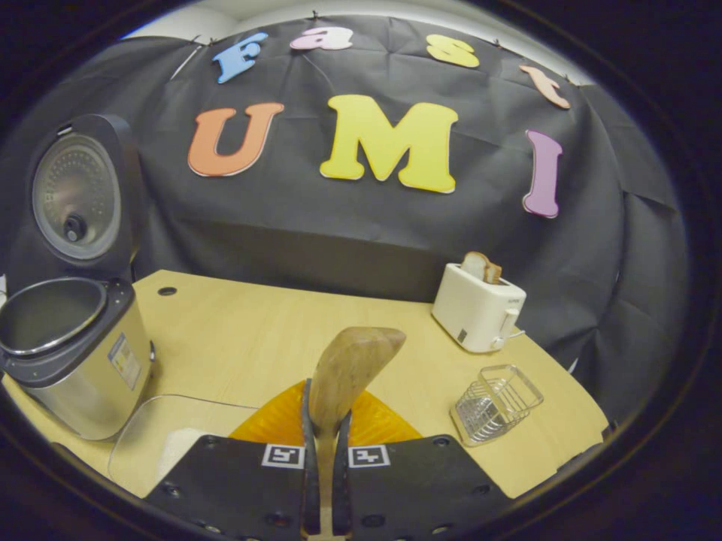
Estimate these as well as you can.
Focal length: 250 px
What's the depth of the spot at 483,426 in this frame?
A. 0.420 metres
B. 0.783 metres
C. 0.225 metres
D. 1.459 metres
C
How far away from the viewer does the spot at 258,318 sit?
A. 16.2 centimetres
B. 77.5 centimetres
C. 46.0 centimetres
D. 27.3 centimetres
C
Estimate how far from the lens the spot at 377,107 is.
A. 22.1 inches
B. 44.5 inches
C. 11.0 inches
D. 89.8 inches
A
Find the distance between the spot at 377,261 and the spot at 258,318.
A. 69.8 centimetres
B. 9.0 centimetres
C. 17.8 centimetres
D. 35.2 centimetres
D
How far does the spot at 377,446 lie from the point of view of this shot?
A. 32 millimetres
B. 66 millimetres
B
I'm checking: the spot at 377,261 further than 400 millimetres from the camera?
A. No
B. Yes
B
